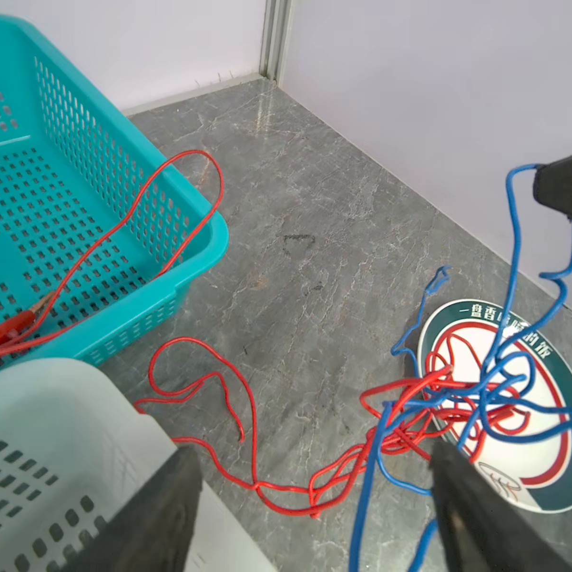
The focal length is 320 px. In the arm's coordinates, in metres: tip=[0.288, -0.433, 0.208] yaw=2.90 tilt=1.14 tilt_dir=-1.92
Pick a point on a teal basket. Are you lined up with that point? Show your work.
Teal basket: pixel (0, 165)
Going straight down, the gripper lands at: (247, 518)
Error right in the image: about -0.298 m
Error up in the image: about 0.288 m
Image right, in the arm's axes = (cos(yaw), sin(yaw)) = (cos(2.90), sin(2.90)) = (-0.971, 0.239)
Image up, in the arm's axes = (-sin(yaw), cos(yaw)) = (-0.239, -0.971)
Move = error right * image right + error up * image up = -0.298 * (-0.971, 0.239) + 0.288 * (-0.239, -0.971) = (0.221, -0.351) m
Goal = tip + move = (0.288, -0.433) + (0.221, -0.351) = (0.509, -0.784) m
Distance to move = sqrt(0.221^2 + (-0.351)^2) = 0.415 m
Lined up (within 0.02 m)? 0.415 >= 0.02, so no
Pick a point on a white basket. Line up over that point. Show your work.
White basket: pixel (0, 481)
Going straight down, the gripper lands at: (247, 518)
Error right in the image: about -0.139 m
Error up in the image: about 0.010 m
Image right, in the arm's axes = (cos(yaw), sin(yaw)) = (cos(2.90), sin(2.90)) = (-0.971, 0.239)
Image up, in the arm's axes = (-sin(yaw), cos(yaw)) = (-0.239, -0.971)
Move = error right * image right + error up * image up = -0.139 * (-0.971, 0.239) + 0.010 * (-0.239, -0.971) = (0.133, -0.043) m
Goal = tip + move = (0.288, -0.433) + (0.133, -0.043) = (0.421, -0.476) m
Distance to move = sqrt(0.133^2 + (-0.043)^2) = 0.140 m
Lined up before the move (within 0.02 m)? 0.140 >= 0.02, so no
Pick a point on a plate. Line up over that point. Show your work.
Plate: pixel (543, 475)
Going straight down, the gripper lands at: (247, 518)
Error right in the image: about 0.273 m
Error up in the image: about 0.032 m
Image right, in the arm's axes = (cos(yaw), sin(yaw)) = (cos(2.90), sin(2.90)) = (-0.971, 0.239)
Image up, in the arm's axes = (-sin(yaw), cos(yaw)) = (-0.239, -0.971)
Move = error right * image right + error up * image up = 0.273 * (-0.971, 0.239) + 0.032 * (-0.239, -0.971) = (-0.273, 0.034) m
Goal = tip + move = (0.288, -0.433) + (-0.273, 0.034) = (0.015, -0.399) m
Distance to move = sqrt((-0.273)^2 + 0.034^2) = 0.275 m
Lined up before the move (within 0.02 m)? 0.275 >= 0.02, so no
